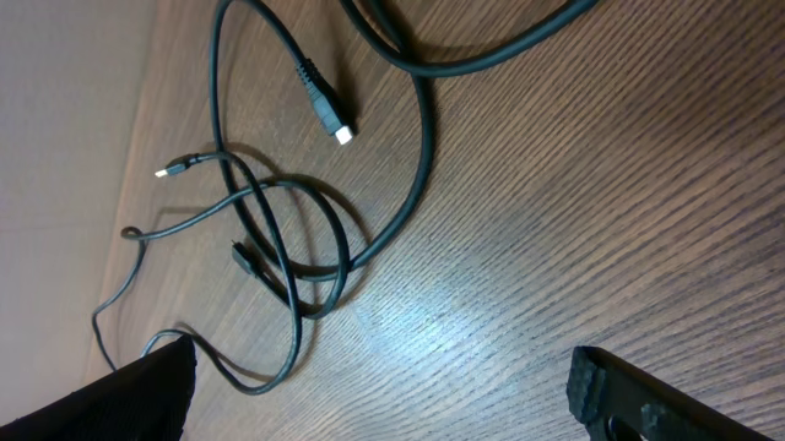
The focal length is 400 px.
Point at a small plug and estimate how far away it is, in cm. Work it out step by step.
Pixel: (331, 112)
Edge pixels: (305, 62), (346, 143)
Span in pixels = √((346 - 305)² + (143 - 62)²) = 91 px
Physical span ≈ 4.5 cm
Depth = focal length · physical span / span in pixels = 400 · 4.5 / 91 = 19.8 cm
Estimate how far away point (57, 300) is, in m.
0.546
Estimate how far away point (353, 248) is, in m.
0.217
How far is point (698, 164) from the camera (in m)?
0.117
